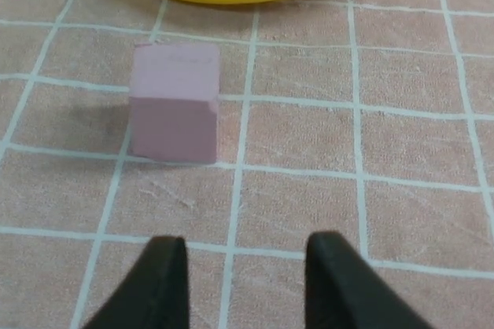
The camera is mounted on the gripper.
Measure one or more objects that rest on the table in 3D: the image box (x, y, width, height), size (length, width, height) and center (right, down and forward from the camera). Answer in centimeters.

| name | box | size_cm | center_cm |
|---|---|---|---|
| pink block | [130, 44, 89, 119] | [3.4, 3.2, 3.5] | [-2.8, -2.4, 28.6] |

